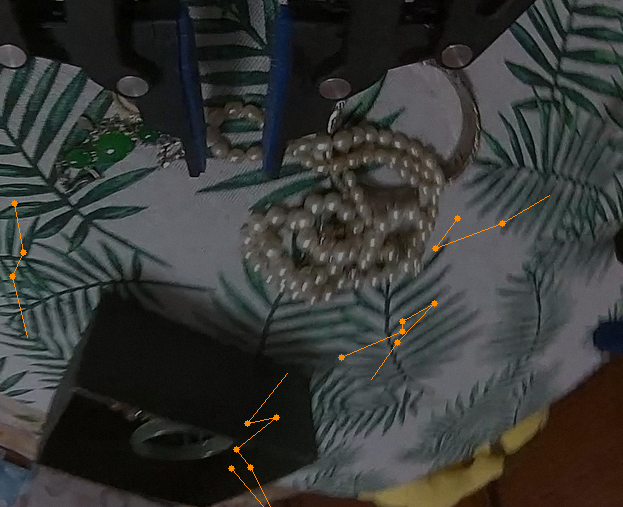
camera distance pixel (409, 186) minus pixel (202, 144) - 5 cm.
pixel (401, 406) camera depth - 27 cm.
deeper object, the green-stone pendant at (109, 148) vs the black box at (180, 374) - The black box.
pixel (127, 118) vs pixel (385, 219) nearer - Pixel (127, 118).
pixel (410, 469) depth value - 37 cm.
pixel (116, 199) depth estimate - 14 cm.
